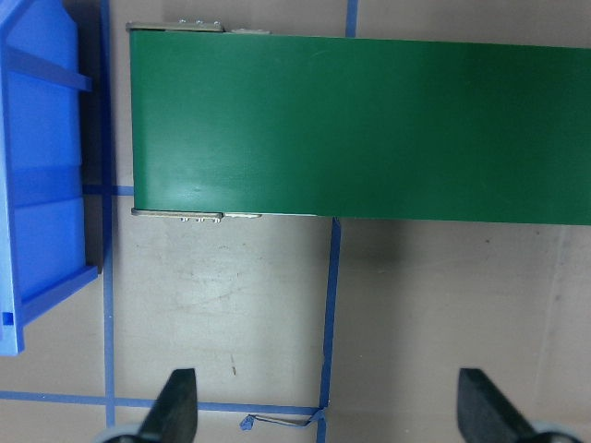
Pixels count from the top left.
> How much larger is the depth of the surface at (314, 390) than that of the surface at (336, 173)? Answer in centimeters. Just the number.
10.7
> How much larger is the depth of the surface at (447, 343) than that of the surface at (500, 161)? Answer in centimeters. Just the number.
9.9
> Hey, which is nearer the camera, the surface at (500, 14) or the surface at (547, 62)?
surface at (547, 62)
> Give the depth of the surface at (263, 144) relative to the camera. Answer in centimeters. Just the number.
36.8
